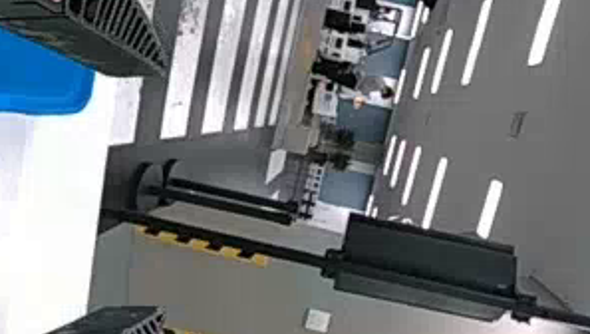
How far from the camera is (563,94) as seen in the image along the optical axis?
10.888ft

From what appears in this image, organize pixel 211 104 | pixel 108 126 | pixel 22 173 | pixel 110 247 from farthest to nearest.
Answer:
1. pixel 211 104
2. pixel 110 247
3. pixel 108 126
4. pixel 22 173

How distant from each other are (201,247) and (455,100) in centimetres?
544.4

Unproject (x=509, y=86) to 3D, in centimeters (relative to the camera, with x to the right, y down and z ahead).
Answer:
(231.0, -86.8, 453.3)

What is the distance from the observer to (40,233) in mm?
516

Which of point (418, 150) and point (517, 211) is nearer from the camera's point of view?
point (517, 211)

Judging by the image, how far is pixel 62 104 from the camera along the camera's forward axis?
387mm

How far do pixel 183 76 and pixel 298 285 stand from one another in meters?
1.455

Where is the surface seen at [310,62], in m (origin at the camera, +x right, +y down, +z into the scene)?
(0.277, -1.740, 7.294)

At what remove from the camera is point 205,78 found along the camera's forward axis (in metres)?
3.133

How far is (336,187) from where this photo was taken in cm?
1154.3

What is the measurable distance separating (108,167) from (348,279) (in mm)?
1257

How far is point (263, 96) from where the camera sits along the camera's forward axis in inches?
204.50

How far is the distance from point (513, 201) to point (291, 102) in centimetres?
397.1

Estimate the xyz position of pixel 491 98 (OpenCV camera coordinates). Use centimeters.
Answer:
(233.7, -81.5, 501.1)

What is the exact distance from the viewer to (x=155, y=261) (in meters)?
2.502

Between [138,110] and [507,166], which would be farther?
[507,166]

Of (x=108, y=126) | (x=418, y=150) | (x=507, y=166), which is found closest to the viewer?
(x=108, y=126)

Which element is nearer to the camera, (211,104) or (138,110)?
(138,110)

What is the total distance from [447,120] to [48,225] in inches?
275.36

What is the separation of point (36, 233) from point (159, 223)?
1241 millimetres

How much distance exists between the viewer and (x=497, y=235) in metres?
3.841

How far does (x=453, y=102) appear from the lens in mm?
6756
